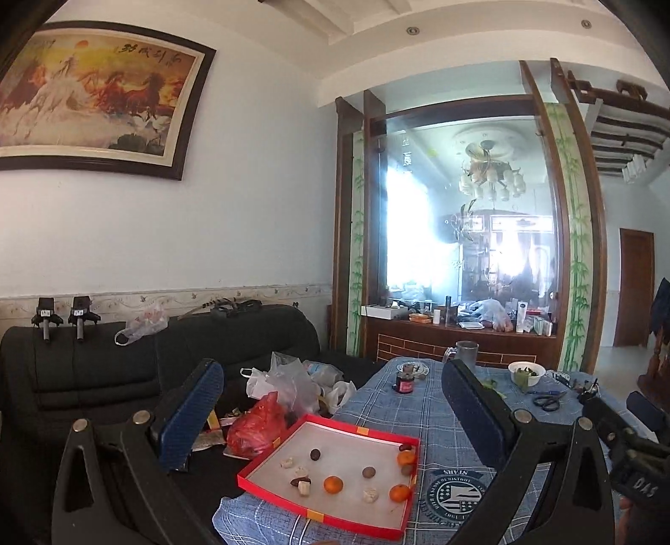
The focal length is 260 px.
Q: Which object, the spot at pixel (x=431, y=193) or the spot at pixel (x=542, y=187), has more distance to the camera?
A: spot at pixel (x=431, y=193)
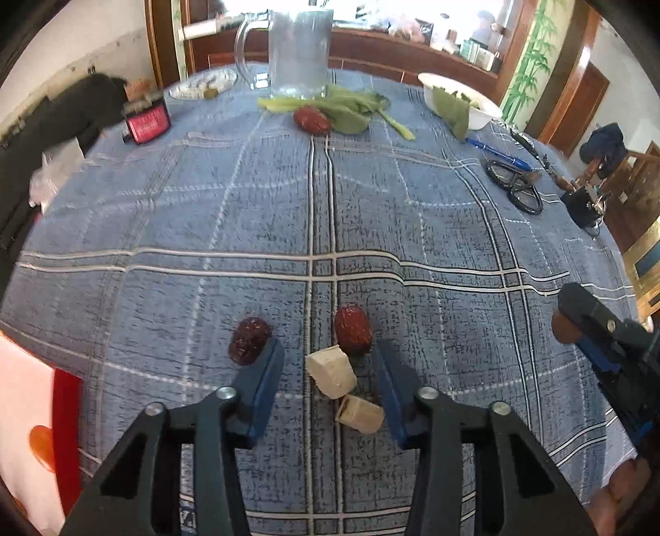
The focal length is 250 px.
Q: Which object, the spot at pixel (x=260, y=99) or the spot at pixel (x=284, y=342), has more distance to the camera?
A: spot at pixel (x=260, y=99)
